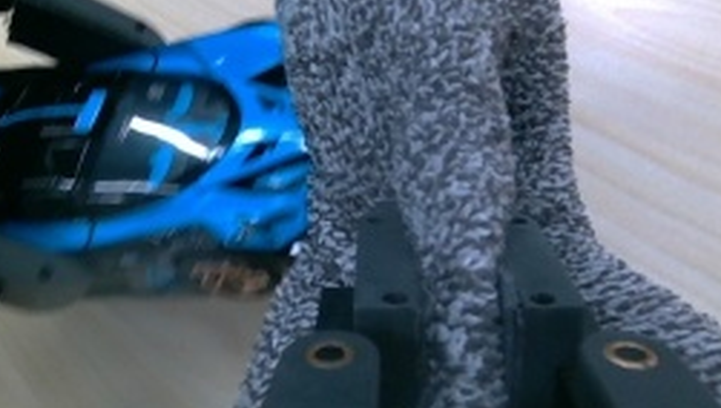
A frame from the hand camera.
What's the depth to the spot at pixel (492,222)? 8.9 cm
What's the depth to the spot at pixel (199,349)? 19.1 cm
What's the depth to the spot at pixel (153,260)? 13.3 cm
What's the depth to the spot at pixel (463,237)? 8.8 cm
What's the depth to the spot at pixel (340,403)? 6.2 cm
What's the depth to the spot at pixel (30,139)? 14.5 cm
